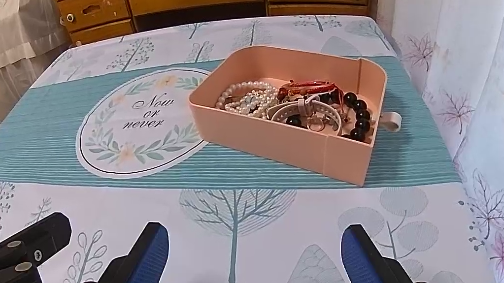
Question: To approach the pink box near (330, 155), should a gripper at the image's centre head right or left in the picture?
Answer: right

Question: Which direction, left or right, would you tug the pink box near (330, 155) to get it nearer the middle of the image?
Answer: left

